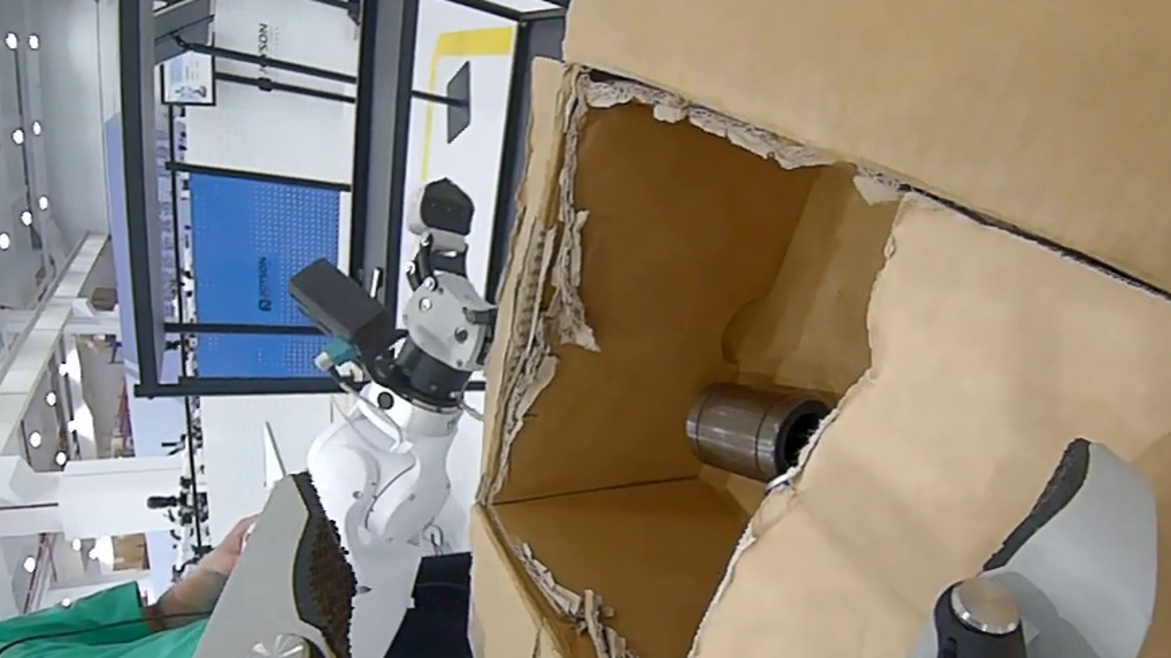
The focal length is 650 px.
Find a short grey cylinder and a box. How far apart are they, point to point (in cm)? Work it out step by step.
Short grey cylinder: pixel (744, 430), depth ≈ 35.7 cm
Box: pixel (1018, 96), depth ≈ 12.2 cm
Offset across the image ≈ 8.0 cm
Depth offset = 35.7 − 12.2 = 23.5 cm
Total distance = √(offset across the image² + depth offset²) = √(8.0² + 23.5²) = 24.8 cm
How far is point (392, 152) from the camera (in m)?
1.05
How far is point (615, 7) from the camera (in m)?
0.23
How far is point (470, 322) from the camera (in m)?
0.47
